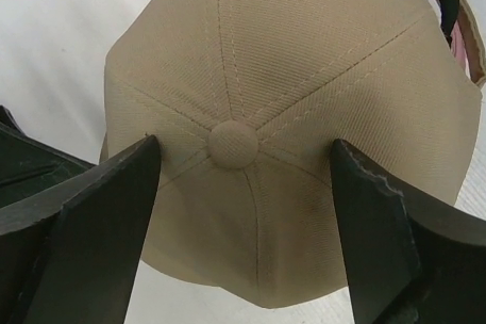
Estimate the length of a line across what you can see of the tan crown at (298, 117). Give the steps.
True span ≈ 14.9 cm
Opposite edges: (107, 53), (466, 173)
Span in the image = √((466 − 107)² + (173 − 53)²) = 379 px
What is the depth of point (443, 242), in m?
0.061
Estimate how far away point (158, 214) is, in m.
0.158
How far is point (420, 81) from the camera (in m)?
0.144
